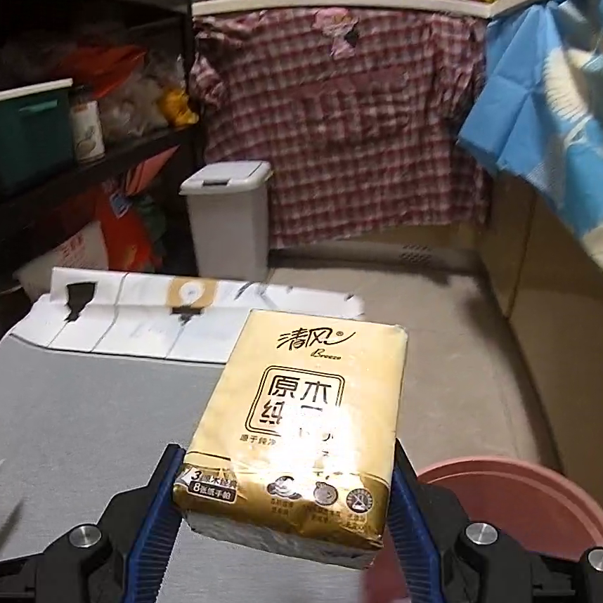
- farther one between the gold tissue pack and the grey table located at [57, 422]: The grey table
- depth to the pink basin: 33.7 cm
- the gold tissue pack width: 5.2 cm
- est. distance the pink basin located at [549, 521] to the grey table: 48.7 cm
